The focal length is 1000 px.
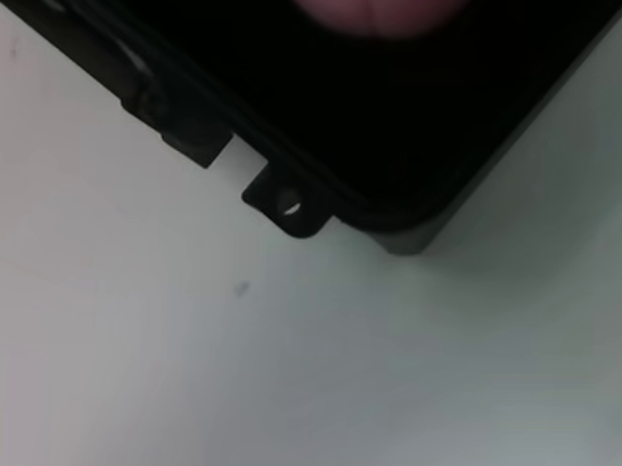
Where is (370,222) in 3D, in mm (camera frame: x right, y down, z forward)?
(14, -2, 228)

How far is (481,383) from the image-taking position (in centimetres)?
31.7

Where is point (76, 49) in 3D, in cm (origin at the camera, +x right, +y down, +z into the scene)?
(-7.5, -5.9, 32.6)

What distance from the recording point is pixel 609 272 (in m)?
0.317

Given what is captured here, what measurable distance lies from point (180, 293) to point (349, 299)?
56mm

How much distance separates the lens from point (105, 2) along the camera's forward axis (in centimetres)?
25.1

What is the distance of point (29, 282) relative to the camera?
0.341m

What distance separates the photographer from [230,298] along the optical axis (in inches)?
13.03

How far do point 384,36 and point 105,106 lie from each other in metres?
0.101

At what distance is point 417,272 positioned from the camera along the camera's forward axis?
324 millimetres

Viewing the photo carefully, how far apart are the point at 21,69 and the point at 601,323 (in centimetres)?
21.4

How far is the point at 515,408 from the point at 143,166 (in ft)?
0.482

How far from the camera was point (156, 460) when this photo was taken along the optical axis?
1.074 ft

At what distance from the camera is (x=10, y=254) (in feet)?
1.126

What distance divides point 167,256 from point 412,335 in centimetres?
8.5

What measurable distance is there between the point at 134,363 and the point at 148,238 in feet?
0.137

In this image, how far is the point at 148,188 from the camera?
0.340 m

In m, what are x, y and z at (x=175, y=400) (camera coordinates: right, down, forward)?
(-0.044, 0.055, 0.329)
